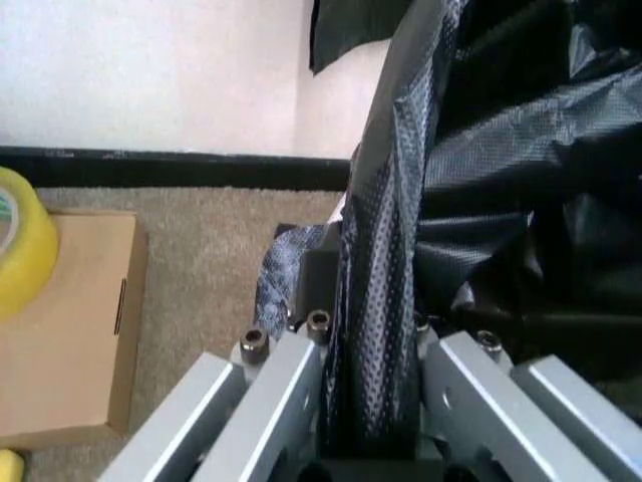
The depth of the point at [182, 130] is 42.6 cm.
The estimated depth of the point at [297, 344] from the camera is 8.5 cm.
Between the point at [245, 291] and the point at [116, 35], the greater distance from the camera belongs to the point at [245, 291].
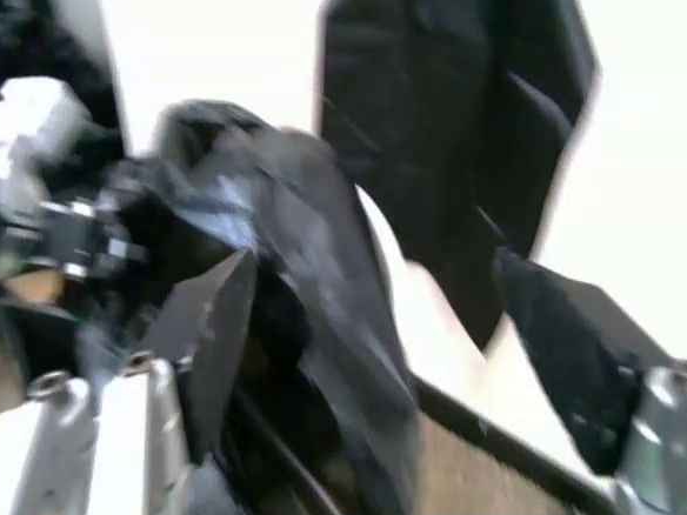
The depth of the point at [358, 97] is 45.8 cm.
The estimated depth of the point at [360, 168] from the camera is 48.8 cm.
Between the point at [240, 97] and the point at [478, 308], the greater distance from the camera belongs to the point at [240, 97].
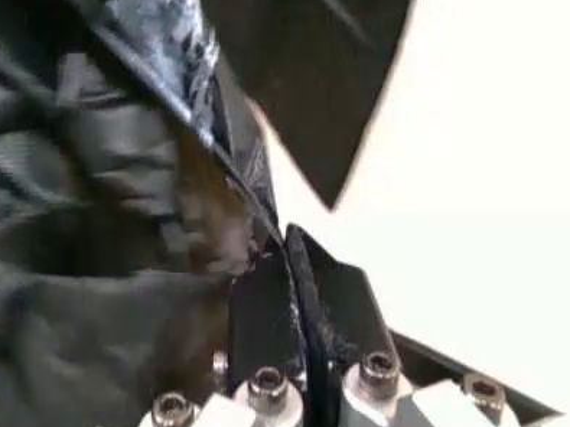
The depth of the point at [221, 5] is 38.1 cm.
The estimated depth of the point at [377, 264] from the camera is 48.1 cm.
